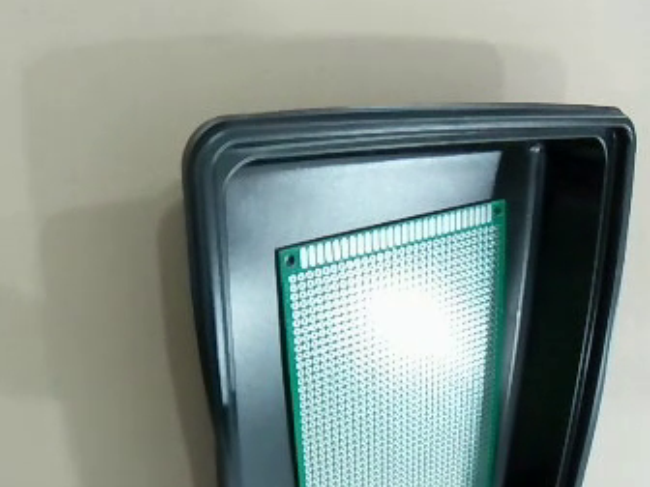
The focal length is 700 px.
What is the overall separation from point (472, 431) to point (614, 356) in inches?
3.37

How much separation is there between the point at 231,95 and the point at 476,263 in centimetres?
9.8

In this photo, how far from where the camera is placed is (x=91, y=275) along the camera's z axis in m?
0.154

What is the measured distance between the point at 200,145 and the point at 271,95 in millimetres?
44

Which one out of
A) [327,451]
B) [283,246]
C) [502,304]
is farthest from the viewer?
[502,304]

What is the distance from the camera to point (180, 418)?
6.91 inches

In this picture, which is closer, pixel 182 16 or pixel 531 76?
pixel 182 16

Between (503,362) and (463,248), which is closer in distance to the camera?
(463,248)

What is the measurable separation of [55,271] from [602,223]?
0.513 ft

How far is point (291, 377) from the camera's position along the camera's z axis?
189mm

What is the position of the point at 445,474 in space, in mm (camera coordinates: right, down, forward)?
(44, 81, 236)

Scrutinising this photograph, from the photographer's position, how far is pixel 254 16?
0.161 m

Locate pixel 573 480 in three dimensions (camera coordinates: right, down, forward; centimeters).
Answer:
(8.9, 8.1, 22.7)

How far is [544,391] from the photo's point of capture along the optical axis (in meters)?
0.229

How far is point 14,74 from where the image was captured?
134 millimetres

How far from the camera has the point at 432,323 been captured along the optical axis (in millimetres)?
213

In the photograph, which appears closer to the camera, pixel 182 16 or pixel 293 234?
pixel 182 16

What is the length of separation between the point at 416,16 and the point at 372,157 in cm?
4.2

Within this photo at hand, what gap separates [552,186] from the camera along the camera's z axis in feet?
0.712

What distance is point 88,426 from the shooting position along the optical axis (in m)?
0.161

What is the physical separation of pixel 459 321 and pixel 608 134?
75 millimetres

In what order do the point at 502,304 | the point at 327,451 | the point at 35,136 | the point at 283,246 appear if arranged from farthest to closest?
the point at 502,304
the point at 327,451
the point at 283,246
the point at 35,136

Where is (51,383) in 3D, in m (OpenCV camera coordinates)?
(-0.064, 0.032, 0.154)
